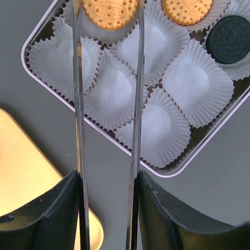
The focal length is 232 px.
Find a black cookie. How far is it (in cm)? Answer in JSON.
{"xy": [230, 38], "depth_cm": 22.9}
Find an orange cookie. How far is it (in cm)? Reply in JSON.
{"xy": [108, 12], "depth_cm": 21.3}
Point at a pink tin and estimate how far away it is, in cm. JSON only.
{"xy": [197, 137], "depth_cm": 23.1}
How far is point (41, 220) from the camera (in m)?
0.071
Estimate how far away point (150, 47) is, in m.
0.225
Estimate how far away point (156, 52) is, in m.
0.224
